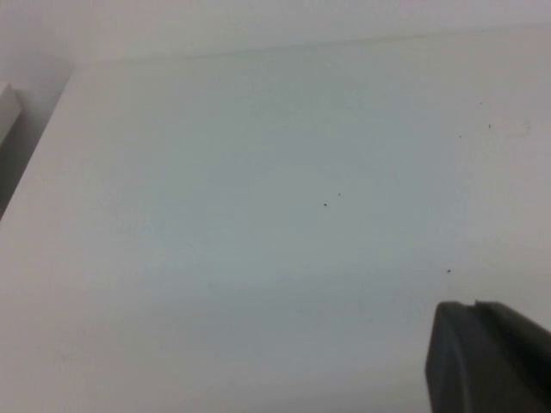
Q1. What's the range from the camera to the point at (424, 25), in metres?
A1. 0.569 metres.

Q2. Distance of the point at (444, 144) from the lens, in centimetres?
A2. 42.1 centimetres.

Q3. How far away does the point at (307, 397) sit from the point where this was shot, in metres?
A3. 0.268 metres.

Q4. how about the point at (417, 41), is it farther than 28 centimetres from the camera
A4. Yes.

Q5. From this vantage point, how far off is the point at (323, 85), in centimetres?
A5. 51.1 centimetres.

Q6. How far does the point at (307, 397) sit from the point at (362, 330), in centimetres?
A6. 5.1 centimetres.

